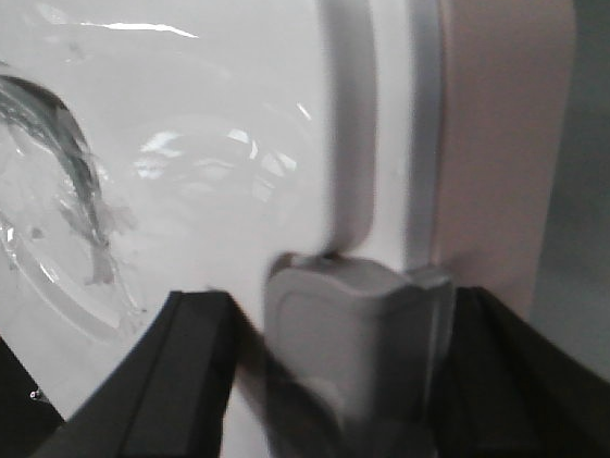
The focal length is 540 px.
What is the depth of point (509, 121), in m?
0.09
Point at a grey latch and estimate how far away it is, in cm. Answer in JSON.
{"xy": [358, 332], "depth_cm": 8.2}
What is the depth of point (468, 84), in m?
0.08
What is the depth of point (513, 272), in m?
0.11
